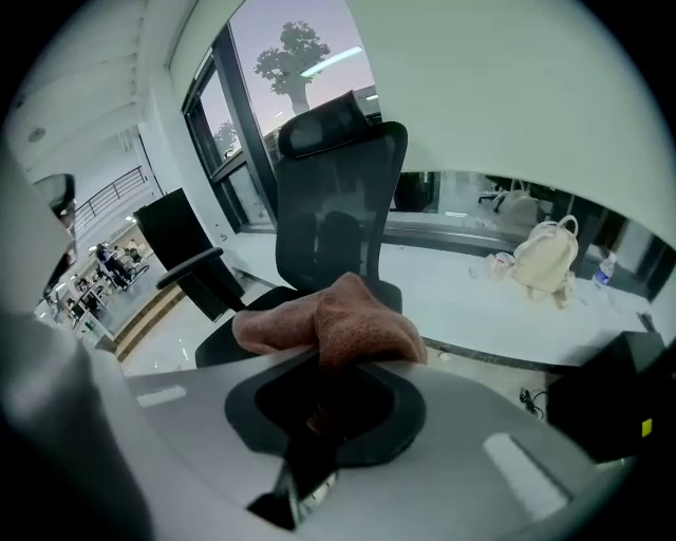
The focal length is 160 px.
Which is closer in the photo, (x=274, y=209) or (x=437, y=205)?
(x=437, y=205)

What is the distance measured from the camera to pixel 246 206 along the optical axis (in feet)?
5.45

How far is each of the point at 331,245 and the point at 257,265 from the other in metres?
0.94

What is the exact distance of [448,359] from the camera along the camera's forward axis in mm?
467

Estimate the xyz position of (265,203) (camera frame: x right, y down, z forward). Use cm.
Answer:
(-52.0, -45.6, 106.5)

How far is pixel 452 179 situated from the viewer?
0.66 meters

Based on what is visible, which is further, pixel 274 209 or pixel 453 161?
pixel 274 209

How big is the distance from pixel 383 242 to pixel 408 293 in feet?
1.02

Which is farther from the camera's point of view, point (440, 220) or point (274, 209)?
point (274, 209)

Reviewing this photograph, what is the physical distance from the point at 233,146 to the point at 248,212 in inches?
34.25

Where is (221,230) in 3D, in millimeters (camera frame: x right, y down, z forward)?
(-1309, -395, 1555)

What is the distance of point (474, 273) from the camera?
50.5cm

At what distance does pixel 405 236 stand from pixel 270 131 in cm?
101.2

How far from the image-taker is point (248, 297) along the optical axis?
4.503 feet

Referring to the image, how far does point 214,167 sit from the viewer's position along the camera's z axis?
125.5 centimetres

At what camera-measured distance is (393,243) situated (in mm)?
756

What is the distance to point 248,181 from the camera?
1.38 metres

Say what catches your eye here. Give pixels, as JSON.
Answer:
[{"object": "cream bag", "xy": [544, 260]}, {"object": "small bottle", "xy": [604, 271]}]
